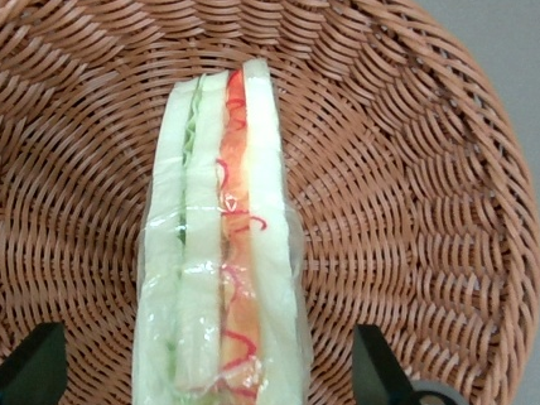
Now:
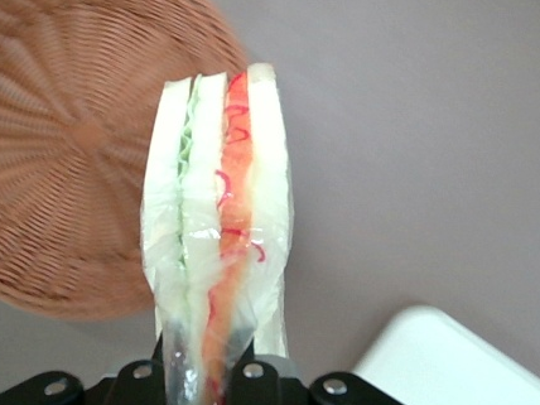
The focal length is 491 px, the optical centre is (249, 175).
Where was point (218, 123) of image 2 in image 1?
moved
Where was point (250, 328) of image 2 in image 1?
moved
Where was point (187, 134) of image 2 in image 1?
moved
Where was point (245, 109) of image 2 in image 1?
moved
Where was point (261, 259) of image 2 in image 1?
moved
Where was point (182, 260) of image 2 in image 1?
moved
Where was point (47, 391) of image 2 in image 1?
on the gripper
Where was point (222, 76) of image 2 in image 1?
moved
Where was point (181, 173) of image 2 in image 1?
moved
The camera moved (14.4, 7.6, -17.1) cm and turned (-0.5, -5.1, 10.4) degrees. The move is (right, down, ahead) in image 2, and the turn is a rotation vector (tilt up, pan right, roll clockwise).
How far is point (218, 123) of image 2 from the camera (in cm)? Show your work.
Match in image 1: it moved, so can't triangulate
Depth ≈ 18.2 cm
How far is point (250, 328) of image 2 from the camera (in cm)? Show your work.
Match in image 1: it moved, so can't triangulate
Depth ≈ 14.0 cm
